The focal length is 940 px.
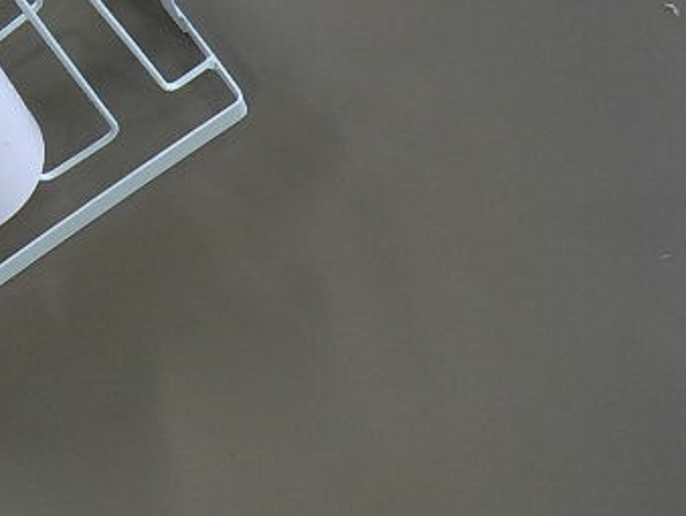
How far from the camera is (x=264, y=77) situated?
18.36 inches

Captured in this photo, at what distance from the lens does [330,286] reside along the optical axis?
432 mm

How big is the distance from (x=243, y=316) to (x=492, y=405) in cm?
11.9

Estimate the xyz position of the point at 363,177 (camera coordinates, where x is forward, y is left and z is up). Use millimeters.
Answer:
(447, -10, 38)

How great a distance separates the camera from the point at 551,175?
44.1 centimetres

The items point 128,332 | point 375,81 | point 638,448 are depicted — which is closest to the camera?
point 638,448

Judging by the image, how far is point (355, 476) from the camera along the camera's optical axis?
1.327ft

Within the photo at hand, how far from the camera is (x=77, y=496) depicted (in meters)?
0.41

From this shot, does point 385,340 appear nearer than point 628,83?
Yes

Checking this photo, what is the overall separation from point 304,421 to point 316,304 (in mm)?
54

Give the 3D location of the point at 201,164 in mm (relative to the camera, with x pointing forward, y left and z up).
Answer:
(455, 67, 44)

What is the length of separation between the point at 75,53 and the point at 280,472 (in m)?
0.23

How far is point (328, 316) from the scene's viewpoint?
0.43 metres

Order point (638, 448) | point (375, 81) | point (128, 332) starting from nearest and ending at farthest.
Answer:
point (638, 448)
point (128, 332)
point (375, 81)

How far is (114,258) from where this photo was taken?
0.44 metres

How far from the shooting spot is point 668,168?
0.44m

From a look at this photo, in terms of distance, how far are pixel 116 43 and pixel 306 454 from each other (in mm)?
224

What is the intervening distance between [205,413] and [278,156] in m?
0.13

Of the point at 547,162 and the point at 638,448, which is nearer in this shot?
the point at 638,448

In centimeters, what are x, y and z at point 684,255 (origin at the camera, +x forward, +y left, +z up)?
(42.4, -15.4, 0.1)

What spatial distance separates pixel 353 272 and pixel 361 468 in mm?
90

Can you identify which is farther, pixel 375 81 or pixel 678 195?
pixel 375 81

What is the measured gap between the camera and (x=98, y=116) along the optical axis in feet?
1.52
